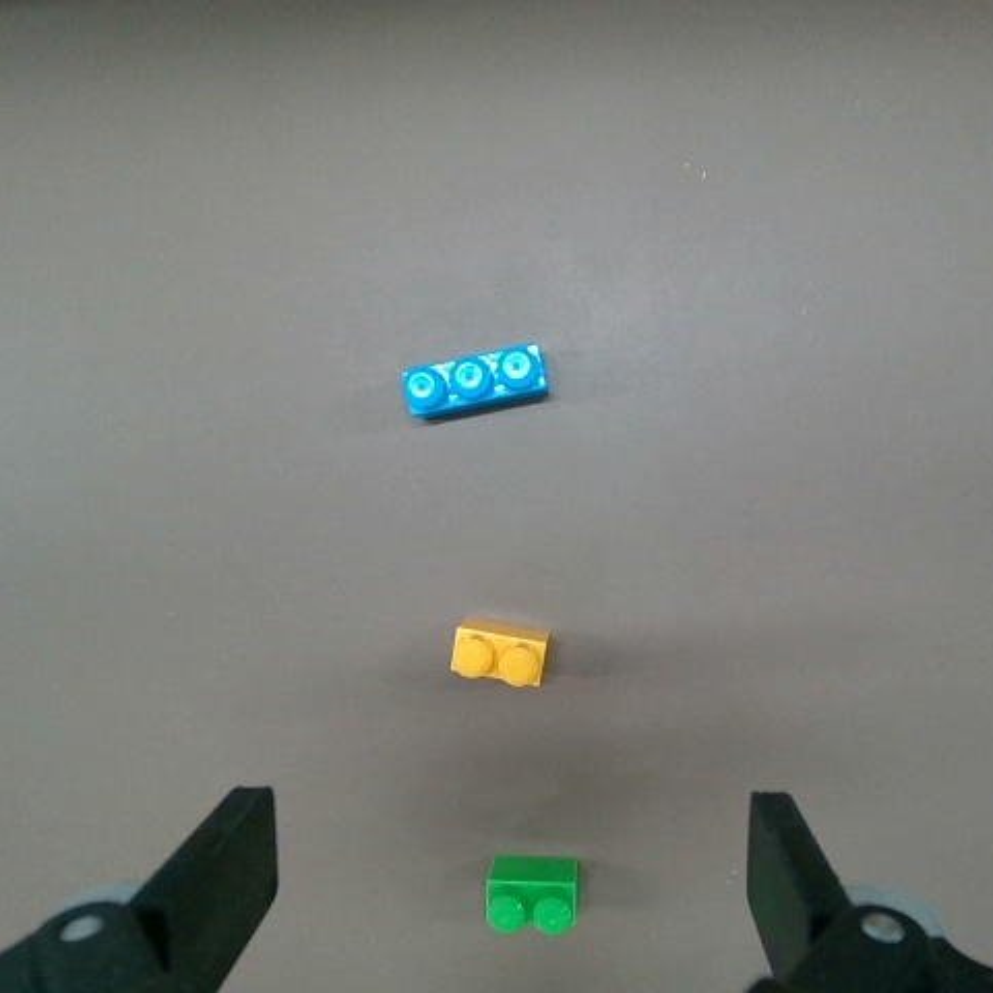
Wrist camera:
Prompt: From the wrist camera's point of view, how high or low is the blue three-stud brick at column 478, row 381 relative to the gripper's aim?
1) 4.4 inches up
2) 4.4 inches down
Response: 1) 4.4 inches up

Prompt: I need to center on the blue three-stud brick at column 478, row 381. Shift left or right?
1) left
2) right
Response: 1) left

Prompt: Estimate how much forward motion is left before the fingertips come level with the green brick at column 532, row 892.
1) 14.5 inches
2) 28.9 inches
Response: 1) 14.5 inches

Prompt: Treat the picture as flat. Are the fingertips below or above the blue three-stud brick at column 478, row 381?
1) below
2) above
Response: 1) below

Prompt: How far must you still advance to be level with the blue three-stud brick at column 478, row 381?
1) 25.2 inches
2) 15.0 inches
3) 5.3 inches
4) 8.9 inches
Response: 2) 15.0 inches

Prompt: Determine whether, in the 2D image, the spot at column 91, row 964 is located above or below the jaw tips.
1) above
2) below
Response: 2) below

